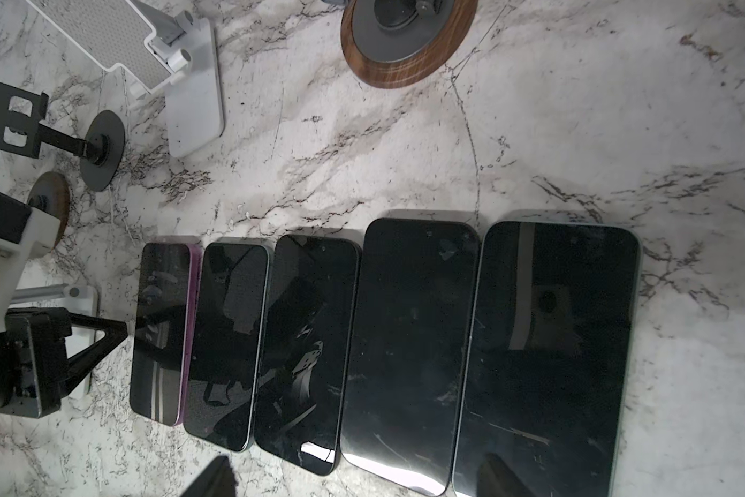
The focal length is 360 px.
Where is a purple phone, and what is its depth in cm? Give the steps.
Position in the image: (169, 264)
Edges: (154, 420), (172, 243)
Size in the image = √((172 - 154)² + (420 - 243)²) = 178 px
Physical size ≈ 14.8 cm
Distance from the camera = focal length · physical size / size in the image = 360 · 14.8 / 178 = 29.9 cm
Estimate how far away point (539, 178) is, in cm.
19.6
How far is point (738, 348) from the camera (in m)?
0.15
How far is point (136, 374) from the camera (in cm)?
33.3
